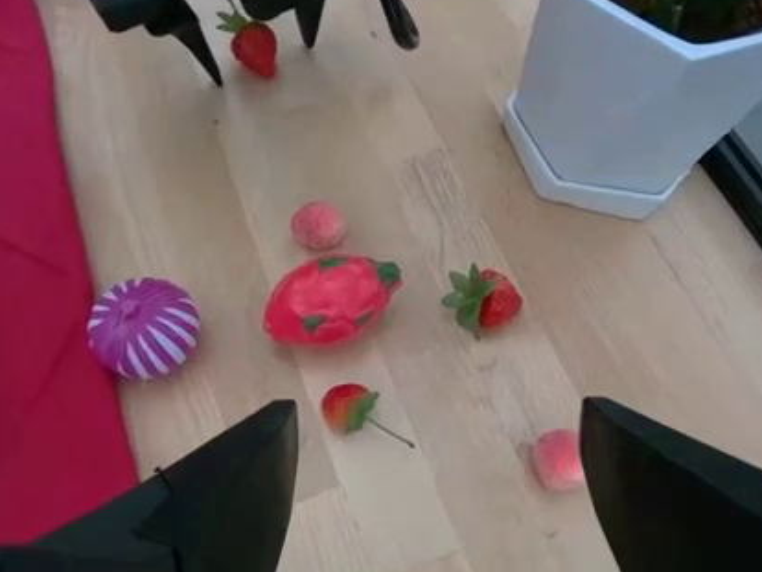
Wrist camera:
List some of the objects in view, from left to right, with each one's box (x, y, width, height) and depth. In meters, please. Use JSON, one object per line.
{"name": "purple striped ball", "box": [88, 278, 113, 101], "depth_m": 0.298}
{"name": "red dragon fruit toy", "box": [265, 254, 136, 92], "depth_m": 0.307}
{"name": "pink lychee", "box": [291, 200, 55, 50], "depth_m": 0.349}
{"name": "red strawberry", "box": [322, 383, 94, 66], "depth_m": 0.311}
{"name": "red strawberry", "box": [442, 265, 81, 73], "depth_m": 0.328}
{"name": "white pot saucer", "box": [502, 92, 185, 127], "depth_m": 0.368}

